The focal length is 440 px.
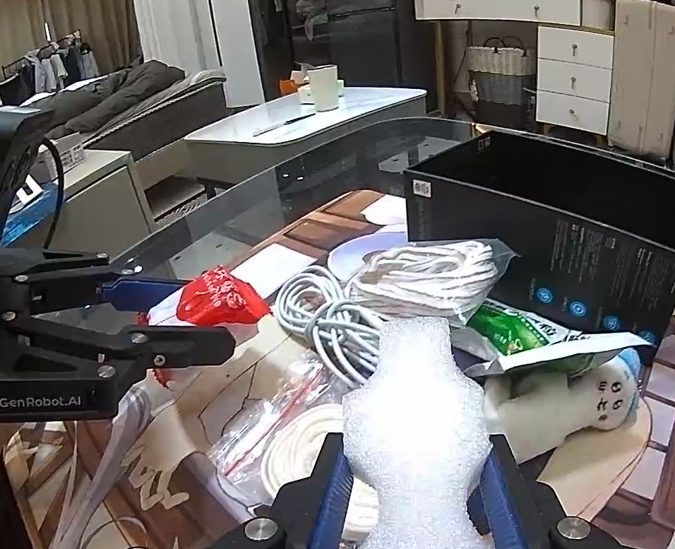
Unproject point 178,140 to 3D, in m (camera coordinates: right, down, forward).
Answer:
(-0.718, -0.605, 1.782)

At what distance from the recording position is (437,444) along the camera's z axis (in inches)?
3.95

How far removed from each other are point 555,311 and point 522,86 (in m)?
1.976

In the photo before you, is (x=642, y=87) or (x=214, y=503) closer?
(x=214, y=503)

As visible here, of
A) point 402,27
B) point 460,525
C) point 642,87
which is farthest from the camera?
point 402,27

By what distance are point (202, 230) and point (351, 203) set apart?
18.2 cm

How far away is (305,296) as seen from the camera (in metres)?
0.271

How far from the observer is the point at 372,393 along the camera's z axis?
11.8 cm

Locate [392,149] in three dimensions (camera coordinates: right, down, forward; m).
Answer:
(0.079, -0.196, 0.655)

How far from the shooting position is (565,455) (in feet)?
0.528

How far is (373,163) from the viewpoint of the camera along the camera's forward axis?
59.6cm

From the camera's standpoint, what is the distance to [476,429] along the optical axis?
0.332ft

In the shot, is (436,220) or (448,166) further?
(448,166)

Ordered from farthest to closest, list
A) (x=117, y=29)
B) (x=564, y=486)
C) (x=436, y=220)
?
(x=117, y=29) > (x=436, y=220) > (x=564, y=486)

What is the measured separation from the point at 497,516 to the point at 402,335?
64mm

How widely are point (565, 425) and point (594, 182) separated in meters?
0.199

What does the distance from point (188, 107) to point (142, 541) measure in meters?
1.927

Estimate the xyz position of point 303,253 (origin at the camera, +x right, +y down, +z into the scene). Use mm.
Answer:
(-27, -17, 344)

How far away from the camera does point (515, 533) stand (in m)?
0.067

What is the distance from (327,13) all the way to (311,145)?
5.749ft

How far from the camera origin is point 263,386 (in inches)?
9.15

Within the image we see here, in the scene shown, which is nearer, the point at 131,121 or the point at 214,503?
the point at 214,503

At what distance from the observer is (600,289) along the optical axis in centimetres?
19.5
